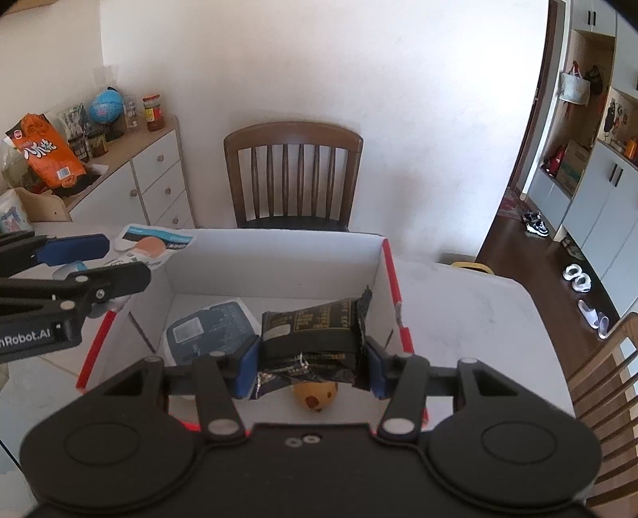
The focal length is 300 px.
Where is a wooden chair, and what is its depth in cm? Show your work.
Pixel: (293, 175)
Edge pixels: (227, 173), (357, 177)
Apparent size = sqrt((357 - 227)**2 + (177 - 173)**2) = 130 px
True size ~ 44.1 cm
Distance = focal length * true size / apparent size = 300 * 44.1 / 130 = 101.8 cm
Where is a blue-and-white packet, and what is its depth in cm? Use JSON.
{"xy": [211, 331], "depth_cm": 29.5}
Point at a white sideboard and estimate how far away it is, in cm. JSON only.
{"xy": [132, 179], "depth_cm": 76.2}
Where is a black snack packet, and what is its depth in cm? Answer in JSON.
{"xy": [315, 335], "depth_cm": 12.8}
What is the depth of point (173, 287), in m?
0.380
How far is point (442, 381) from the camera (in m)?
0.085
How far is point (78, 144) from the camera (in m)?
0.666
